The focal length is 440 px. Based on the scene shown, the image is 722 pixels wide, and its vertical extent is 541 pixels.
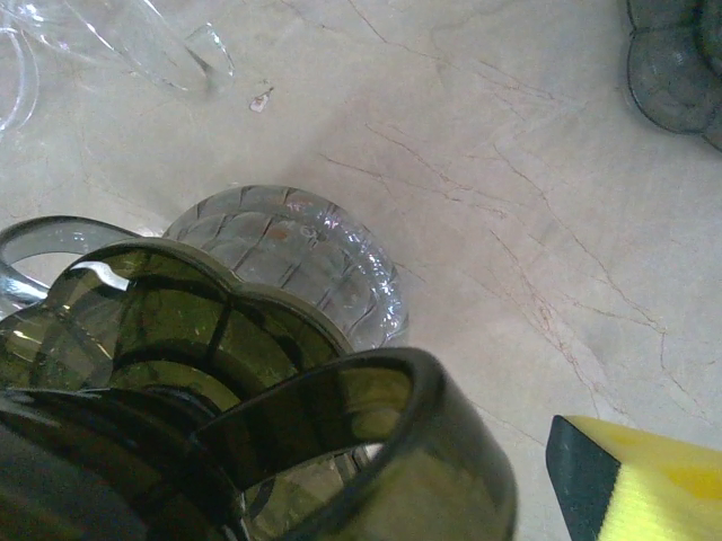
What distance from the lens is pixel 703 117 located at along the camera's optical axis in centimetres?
15.3

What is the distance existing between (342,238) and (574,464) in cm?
10.4

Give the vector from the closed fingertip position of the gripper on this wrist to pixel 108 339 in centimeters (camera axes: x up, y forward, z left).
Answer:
(2.0, 0.6, 5.7)

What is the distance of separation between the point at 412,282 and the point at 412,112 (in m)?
0.069

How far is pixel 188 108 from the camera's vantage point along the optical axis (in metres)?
0.183

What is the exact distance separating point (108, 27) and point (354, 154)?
11.3 cm

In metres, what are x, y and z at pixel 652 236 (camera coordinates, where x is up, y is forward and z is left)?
(0.014, 0.174, -0.118)

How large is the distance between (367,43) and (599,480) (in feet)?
0.526

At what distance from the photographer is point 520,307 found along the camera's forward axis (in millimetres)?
186

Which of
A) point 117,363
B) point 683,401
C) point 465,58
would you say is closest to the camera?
point 117,363

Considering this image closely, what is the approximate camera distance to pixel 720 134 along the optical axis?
0.504 ft

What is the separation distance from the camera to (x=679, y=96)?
152 millimetres

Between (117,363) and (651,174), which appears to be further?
(651,174)

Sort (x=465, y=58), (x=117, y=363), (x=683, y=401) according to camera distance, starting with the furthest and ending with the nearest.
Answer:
1. (x=683, y=401)
2. (x=465, y=58)
3. (x=117, y=363)

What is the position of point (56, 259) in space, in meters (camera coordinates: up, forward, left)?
(0.006, 0.204, 0.139)

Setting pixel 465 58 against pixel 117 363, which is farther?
pixel 465 58

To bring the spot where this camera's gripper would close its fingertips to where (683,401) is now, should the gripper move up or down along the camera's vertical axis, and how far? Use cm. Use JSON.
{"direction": "down", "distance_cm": 2.1}

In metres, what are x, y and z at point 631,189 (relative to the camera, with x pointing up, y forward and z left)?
(0.032, 0.171, -0.107)

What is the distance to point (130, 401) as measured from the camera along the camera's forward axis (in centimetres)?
7.4

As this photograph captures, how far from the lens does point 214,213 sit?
160mm

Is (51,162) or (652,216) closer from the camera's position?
(652,216)

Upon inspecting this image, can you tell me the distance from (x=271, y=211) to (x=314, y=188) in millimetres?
32

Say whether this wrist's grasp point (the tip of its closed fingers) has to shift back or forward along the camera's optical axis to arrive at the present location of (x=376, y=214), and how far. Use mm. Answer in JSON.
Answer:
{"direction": "forward", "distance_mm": 92}

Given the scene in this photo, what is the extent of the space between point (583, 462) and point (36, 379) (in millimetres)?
118

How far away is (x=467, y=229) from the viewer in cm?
18.2

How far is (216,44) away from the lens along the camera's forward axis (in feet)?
0.577

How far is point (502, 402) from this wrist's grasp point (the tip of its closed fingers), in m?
0.125
